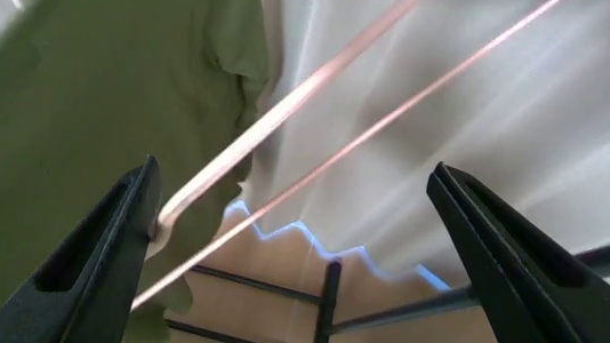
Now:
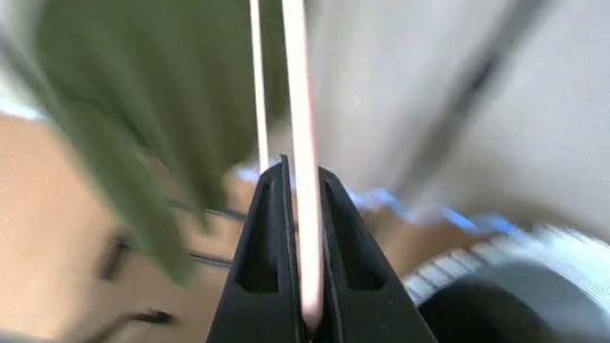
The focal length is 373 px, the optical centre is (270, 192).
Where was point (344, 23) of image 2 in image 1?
[347, 120]
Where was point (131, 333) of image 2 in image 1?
out of view
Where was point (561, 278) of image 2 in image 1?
out of view
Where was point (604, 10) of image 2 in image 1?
out of view
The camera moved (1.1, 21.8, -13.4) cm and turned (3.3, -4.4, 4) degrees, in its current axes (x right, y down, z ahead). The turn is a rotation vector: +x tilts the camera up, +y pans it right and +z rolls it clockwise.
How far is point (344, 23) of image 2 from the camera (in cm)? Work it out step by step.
In image 1: (347, 120)
Lens distortion: small
With the camera's turn undone = (347, 120) rotated by (-3.3, 4.4, -4) degrees = (372, 135)
Shift in y = 135 − 23 = 112 px
Pixels from centre = 135 − 192 = -57 px
Depth = (focal length × move down − pixels from centre × move ahead) / shift = (373 × 21.8 − (-57) × (-13.4)) / 112 = (8131.4 − 763.8) / 112 = 7367.6 / 112 = 65.8 cm
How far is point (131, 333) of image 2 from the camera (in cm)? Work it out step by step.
In image 1: out of view, so can't triangulate
Depth ≈ 107.2 cm
